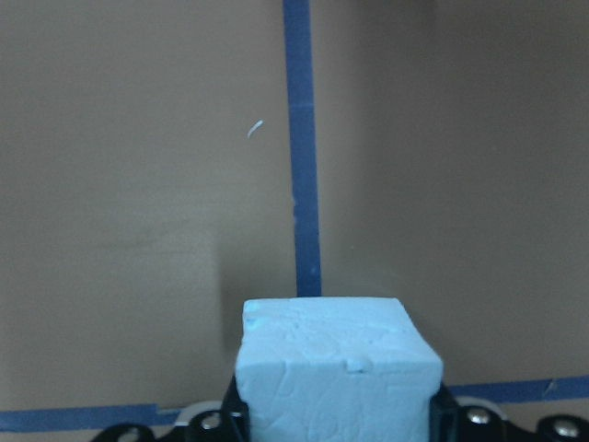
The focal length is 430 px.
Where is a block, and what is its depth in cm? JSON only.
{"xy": [332, 368], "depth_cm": 11.5}
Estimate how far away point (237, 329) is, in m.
0.172
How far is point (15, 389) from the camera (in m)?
0.173
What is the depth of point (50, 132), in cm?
16.0
